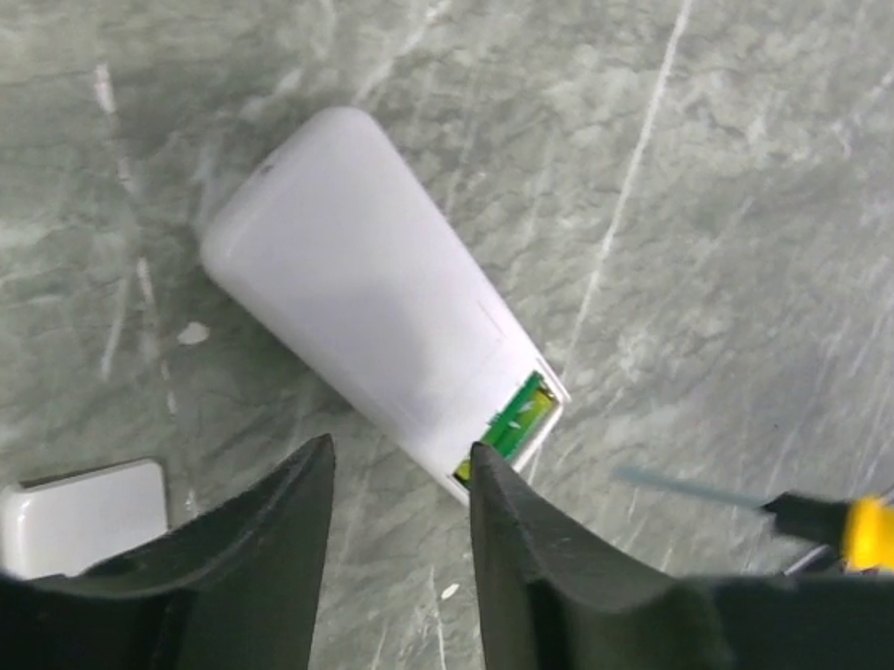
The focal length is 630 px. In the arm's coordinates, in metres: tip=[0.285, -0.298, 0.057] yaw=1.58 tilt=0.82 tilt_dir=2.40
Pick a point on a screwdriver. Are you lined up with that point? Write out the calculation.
Screwdriver: pixel (880, 533)
Going straight down, the gripper lands at: (316, 401)
Gap right in the image ≈ 0.092 m
Gap up in the image ≈ -0.019 m
Image right, in the arm's axes = (cos(yaw), sin(yaw)) = (cos(1.58), sin(1.58)) = (-0.009, 1.000)
Image up, in the arm's axes = (-sin(yaw), cos(yaw)) = (-1.000, -0.009)
Move = gap right × image right + gap up × image up = 0.092 × (-0.009, 1.000) + (-0.019) × (-1.000, -0.009) = (0.018, 0.092) m
New position = tip + move = (0.285, -0.298) + (0.018, 0.092) = (0.303, -0.206) m
Distance to move = √(0.018² + 0.092²) = 0.094 m
Lined up (within 0.02 m)? 0.094 ≥ 0.02, so no
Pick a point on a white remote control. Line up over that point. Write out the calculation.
White remote control: pixel (372, 297)
Going straight down, the gripper lands at: (316, 401)
Gap right in the image ≈ 0.008 m
Gap up in the image ≈ 0.032 m
Image right, in the arm's axes = (cos(yaw), sin(yaw)) = (cos(1.58), sin(1.58)) = (-0.009, 1.000)
Image up, in the arm's axes = (-sin(yaw), cos(yaw)) = (-1.000, -0.009)
Move = gap right × image right + gap up × image up = 0.008 × (-0.009, 1.000) + 0.032 × (-1.000, -0.009) = (-0.032, 0.008) m
New position = tip + move = (0.285, -0.298) + (-0.032, 0.008) = (0.253, -0.290) m
Distance to move = √((-0.032)² + 0.008²) = 0.033 m
Lined up before moving (within 0.02 m)? 0.033 ≥ 0.02, so no
